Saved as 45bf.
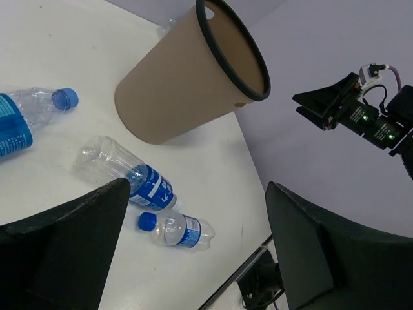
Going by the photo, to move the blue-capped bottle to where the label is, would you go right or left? Right.
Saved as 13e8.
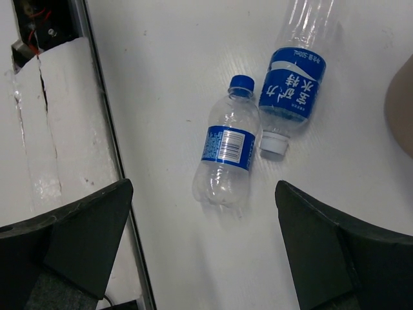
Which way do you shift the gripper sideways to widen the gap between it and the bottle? Left.
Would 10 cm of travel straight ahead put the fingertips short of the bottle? No.
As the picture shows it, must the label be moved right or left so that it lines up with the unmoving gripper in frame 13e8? Left.
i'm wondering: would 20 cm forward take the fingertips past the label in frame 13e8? Yes.
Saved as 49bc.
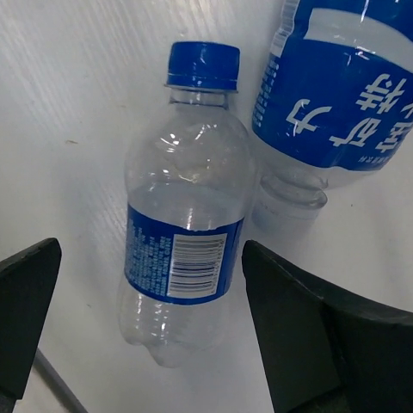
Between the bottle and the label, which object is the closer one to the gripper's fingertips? The label.
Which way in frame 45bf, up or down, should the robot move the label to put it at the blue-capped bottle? Up.
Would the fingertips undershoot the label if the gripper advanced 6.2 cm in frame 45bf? Yes.
